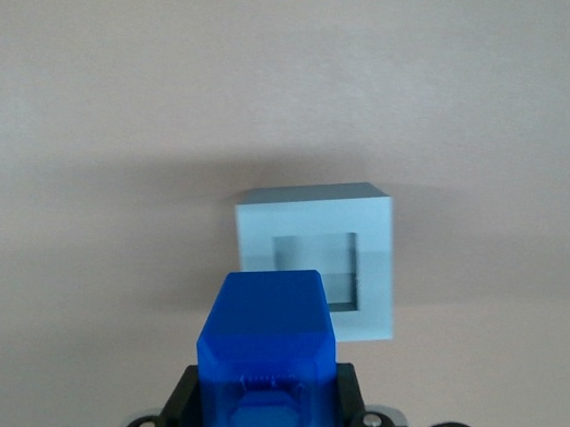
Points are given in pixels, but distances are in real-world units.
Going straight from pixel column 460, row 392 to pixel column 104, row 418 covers 31 cm.
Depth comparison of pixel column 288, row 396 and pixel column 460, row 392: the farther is pixel column 460, row 392.
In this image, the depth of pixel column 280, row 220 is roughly 25 cm.
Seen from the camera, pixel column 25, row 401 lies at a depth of 36 cm.
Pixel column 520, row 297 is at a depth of 33 cm.
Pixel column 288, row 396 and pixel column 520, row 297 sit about 28 cm from each other.
